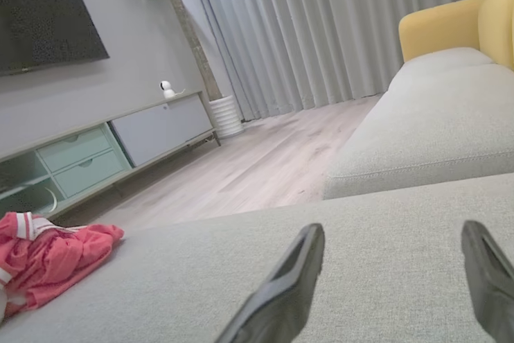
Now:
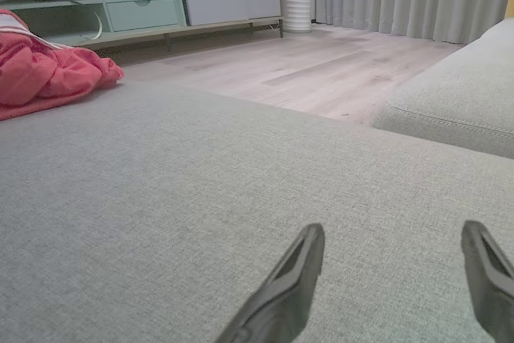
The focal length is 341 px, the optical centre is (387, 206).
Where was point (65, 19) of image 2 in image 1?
[20, 203]
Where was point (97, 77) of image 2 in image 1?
[111, 240]
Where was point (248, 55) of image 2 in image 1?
[195, 172]
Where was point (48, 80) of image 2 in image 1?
[81, 254]
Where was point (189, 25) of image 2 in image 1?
[134, 167]
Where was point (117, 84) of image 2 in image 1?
[122, 240]
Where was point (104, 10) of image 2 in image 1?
[53, 183]
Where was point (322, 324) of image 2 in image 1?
[321, 311]
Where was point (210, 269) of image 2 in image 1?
hidden
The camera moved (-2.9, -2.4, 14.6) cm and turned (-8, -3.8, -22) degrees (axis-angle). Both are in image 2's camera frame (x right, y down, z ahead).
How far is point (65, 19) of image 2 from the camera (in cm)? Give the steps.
In image 1: (20, 203)
Lens distortion: too large to triangulate
Estimated depth ≈ 159.9 cm
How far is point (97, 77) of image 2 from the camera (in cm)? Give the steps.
In image 1: (111, 240)
Lens distortion: too large to triangulate
Estimated depth ≈ 37.5 cm
